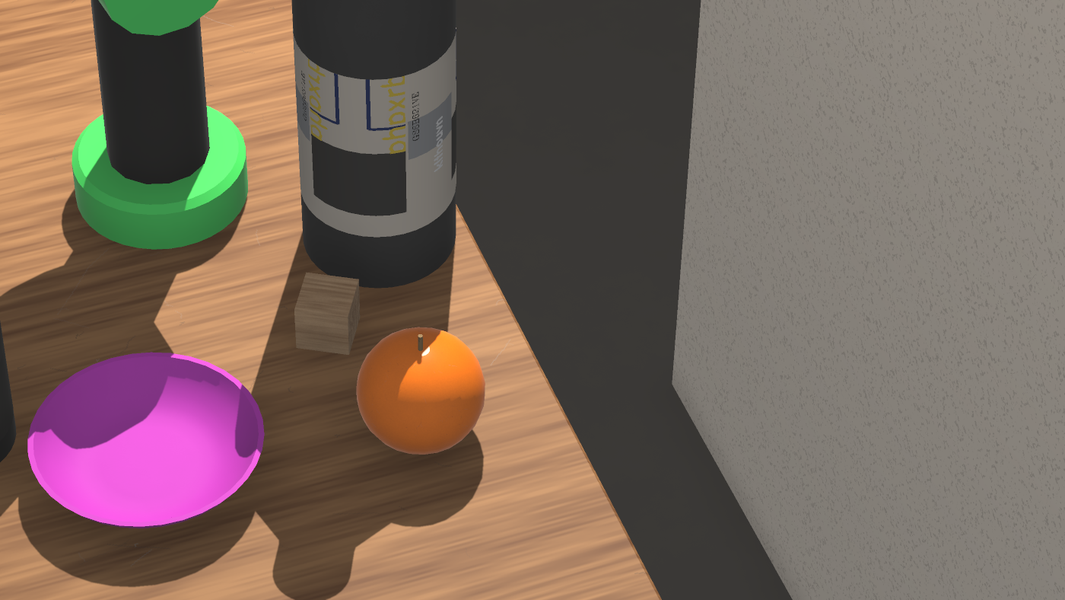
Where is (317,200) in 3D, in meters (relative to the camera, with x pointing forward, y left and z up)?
(1.676, 0.119, 0.055)

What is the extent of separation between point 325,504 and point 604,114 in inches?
49.85

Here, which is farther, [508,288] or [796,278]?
[508,288]

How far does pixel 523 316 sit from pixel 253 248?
91.2cm

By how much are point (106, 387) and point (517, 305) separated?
3.379 feet

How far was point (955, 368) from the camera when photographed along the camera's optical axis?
6.490 ft

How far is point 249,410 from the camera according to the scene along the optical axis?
5.271 ft

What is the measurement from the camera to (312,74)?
1.61m

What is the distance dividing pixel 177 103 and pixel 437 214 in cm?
15.7

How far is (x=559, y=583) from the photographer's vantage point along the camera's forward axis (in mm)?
1554

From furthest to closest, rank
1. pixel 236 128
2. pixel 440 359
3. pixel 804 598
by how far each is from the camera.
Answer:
pixel 804 598
pixel 236 128
pixel 440 359

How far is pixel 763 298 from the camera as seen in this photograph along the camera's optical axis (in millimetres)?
2300

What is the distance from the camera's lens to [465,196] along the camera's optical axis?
2730 millimetres

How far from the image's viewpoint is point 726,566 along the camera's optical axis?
7.965ft

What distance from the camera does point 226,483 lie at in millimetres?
1584

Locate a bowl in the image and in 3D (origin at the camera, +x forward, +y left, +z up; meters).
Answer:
(145, 439), at (1.614, 0.207, -0.075)

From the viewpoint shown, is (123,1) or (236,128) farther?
(236,128)

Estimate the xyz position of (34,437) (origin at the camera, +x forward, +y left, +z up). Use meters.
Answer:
(1.587, 0.262, -0.072)
